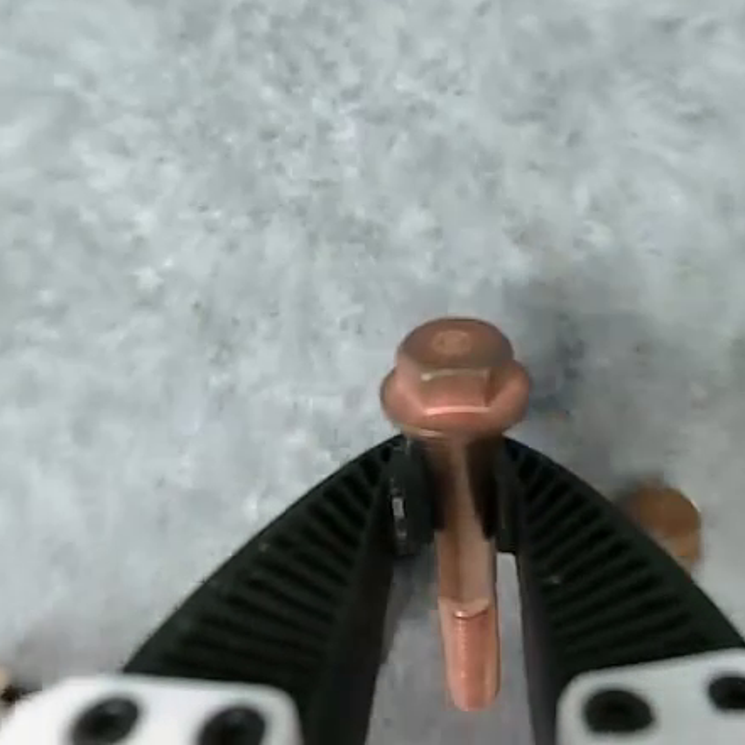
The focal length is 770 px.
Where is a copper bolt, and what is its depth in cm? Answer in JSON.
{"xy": [661, 509], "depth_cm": 15.2}
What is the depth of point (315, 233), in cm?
14.2
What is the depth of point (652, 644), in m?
0.09
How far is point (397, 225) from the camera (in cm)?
14.0
